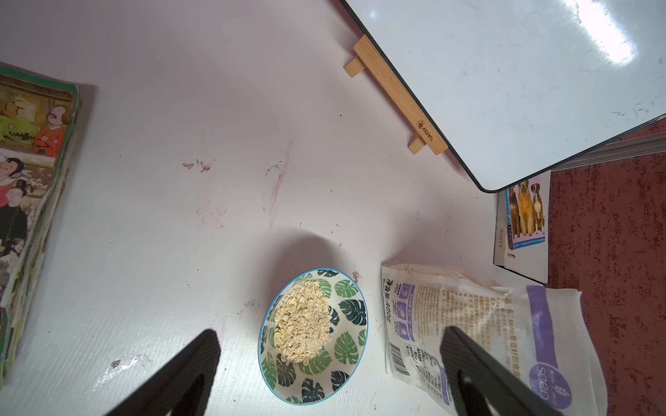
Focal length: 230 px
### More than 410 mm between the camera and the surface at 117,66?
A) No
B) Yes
A

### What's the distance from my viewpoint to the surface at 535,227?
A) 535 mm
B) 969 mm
A

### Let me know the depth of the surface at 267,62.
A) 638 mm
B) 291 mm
B

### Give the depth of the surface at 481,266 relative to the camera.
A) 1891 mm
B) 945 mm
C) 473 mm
C

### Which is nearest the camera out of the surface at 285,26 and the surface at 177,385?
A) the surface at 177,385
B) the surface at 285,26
A

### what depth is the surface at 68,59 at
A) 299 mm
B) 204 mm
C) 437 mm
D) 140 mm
B

